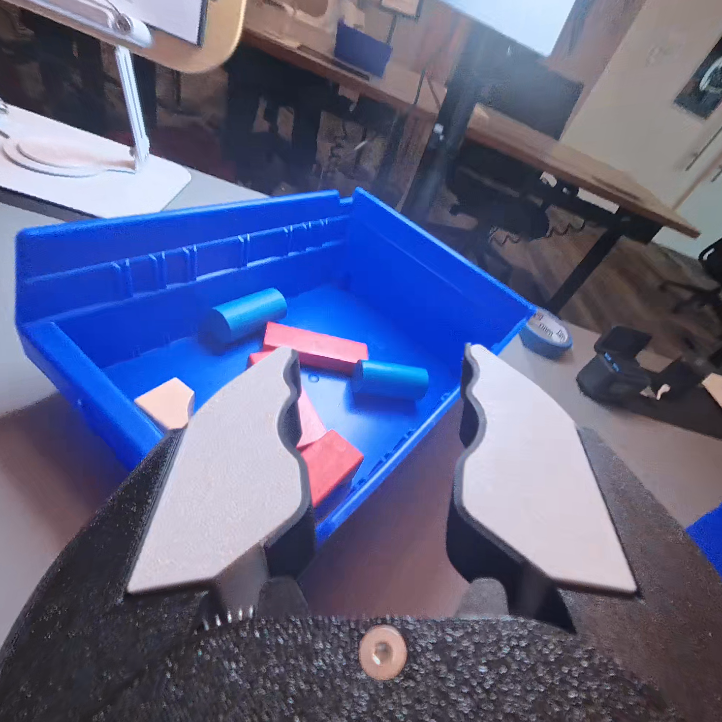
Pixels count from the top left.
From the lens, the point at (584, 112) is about 397 centimetres away.
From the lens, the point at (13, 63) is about 194 centimetres away.
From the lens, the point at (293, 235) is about 36 centimetres away.
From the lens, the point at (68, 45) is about 195 centimetres away.
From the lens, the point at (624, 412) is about 52 centimetres away.
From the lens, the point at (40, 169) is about 42 centimetres away.
